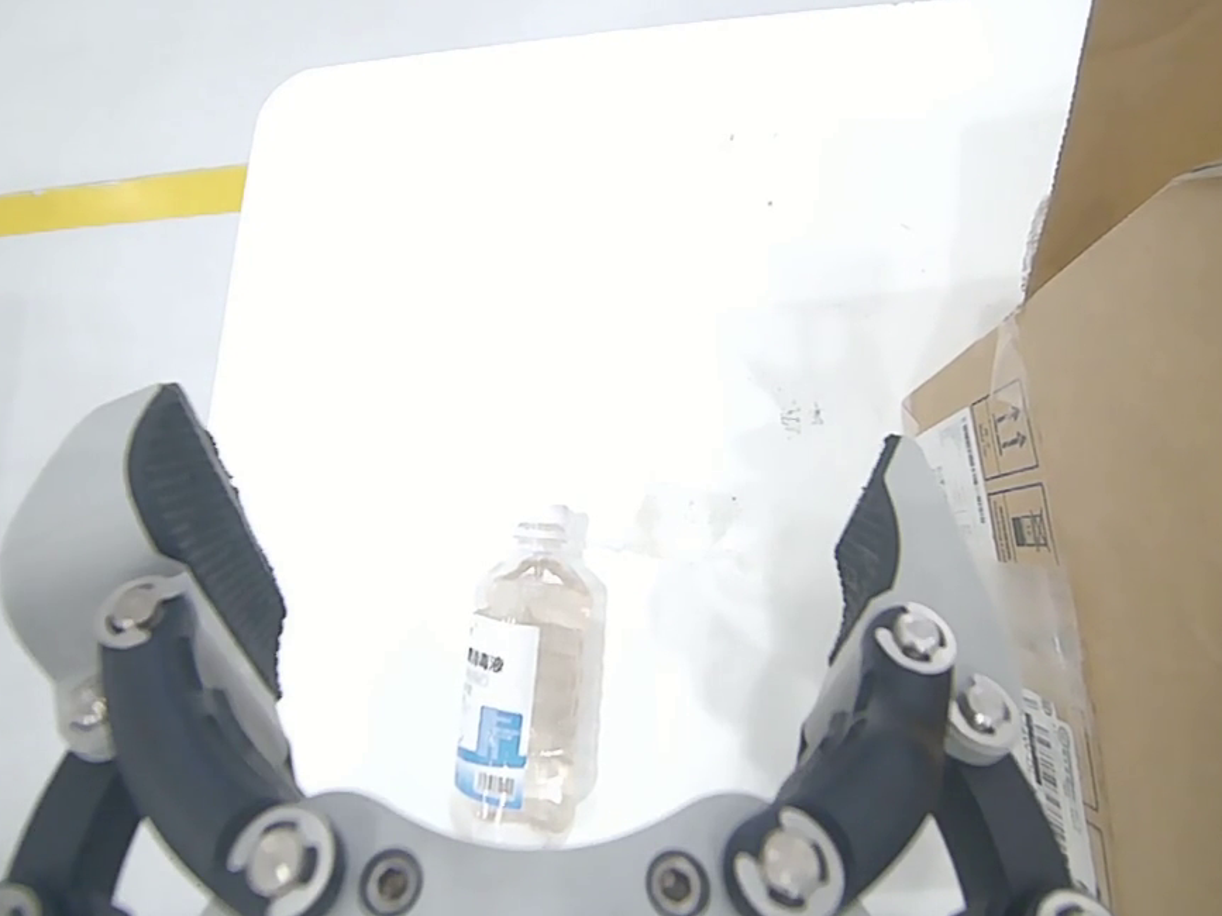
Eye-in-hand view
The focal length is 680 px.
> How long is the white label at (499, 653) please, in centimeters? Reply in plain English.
Lengthwise, the white label at (499, 653) comes in at around 9.0 cm.
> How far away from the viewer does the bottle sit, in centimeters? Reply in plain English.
Measured from the camera, the bottle is 33.8 cm away.
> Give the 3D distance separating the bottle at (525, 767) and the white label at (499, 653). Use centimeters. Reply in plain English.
The direct distance between the bottle at (525, 767) and the white label at (499, 653) works out to 5.7 cm.
